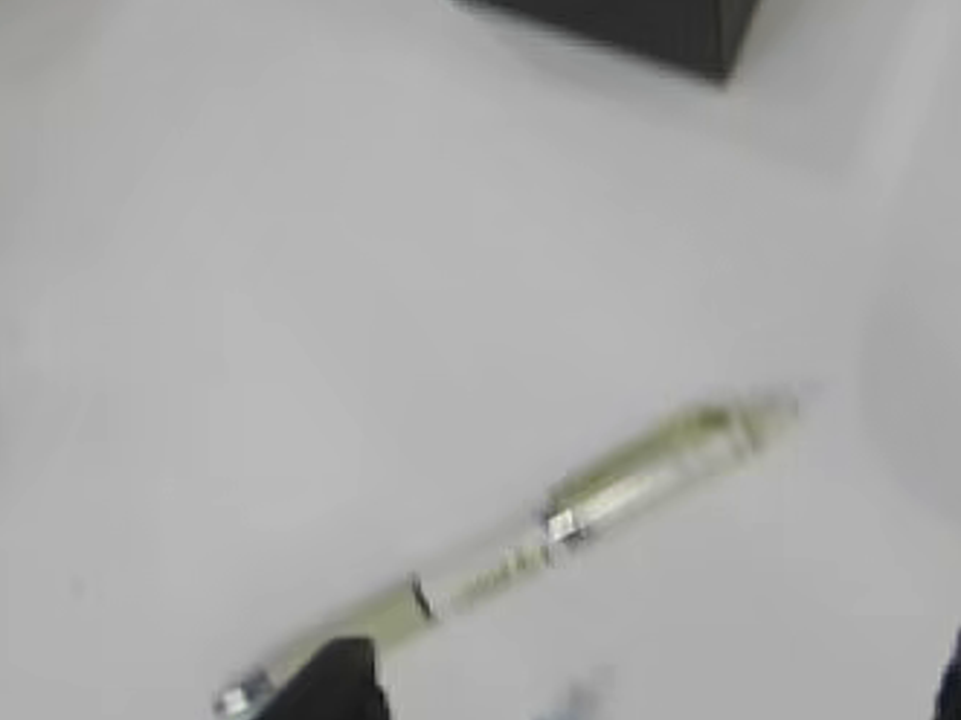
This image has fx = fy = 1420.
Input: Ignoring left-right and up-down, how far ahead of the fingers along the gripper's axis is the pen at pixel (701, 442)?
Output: That'd be 0.185 m.
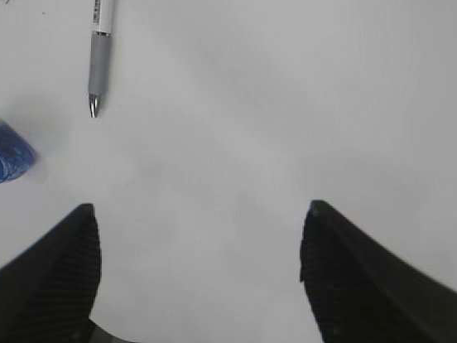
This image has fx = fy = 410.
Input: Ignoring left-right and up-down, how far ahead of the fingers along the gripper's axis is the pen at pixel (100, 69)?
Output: That'd be 0.159 m.
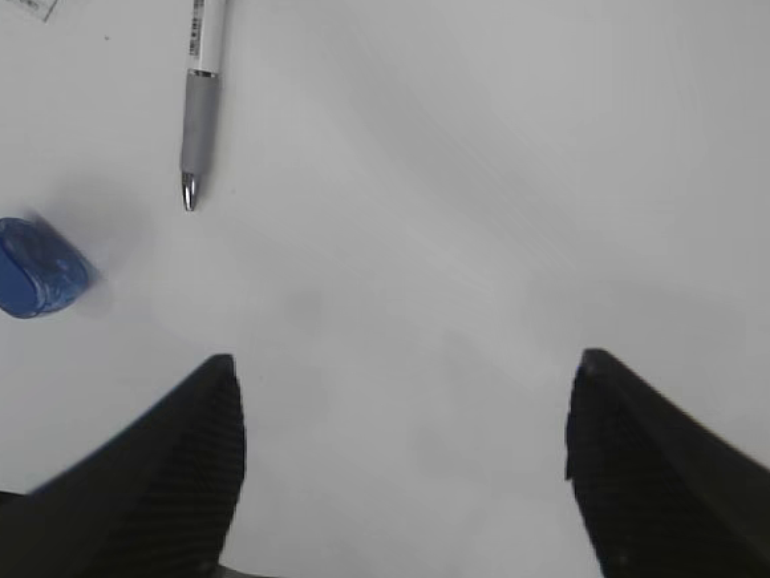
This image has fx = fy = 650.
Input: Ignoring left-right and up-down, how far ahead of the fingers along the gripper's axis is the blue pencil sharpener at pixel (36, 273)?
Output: That'd be 0.120 m.
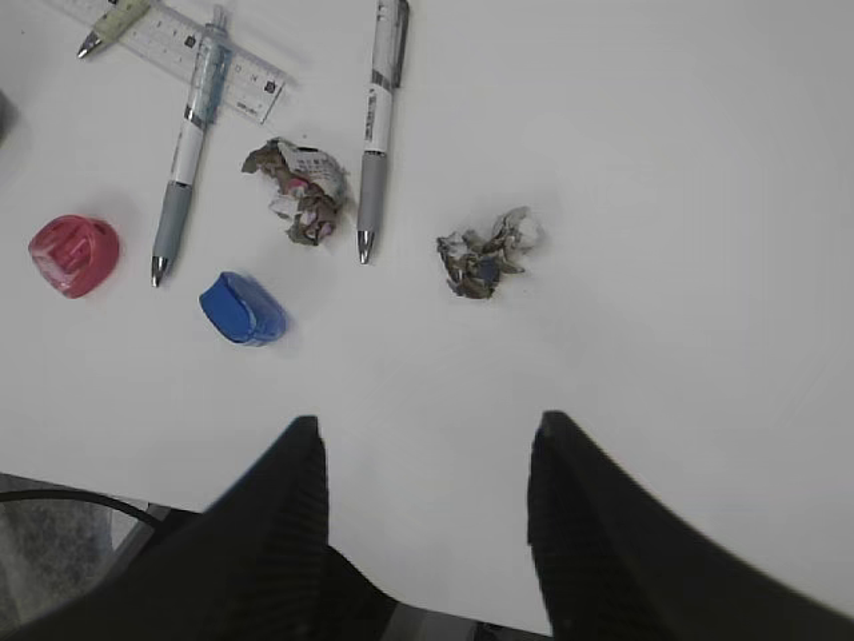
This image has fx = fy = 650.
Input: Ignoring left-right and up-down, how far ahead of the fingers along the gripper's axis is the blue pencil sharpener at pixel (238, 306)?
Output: That'd be 0.180 m.
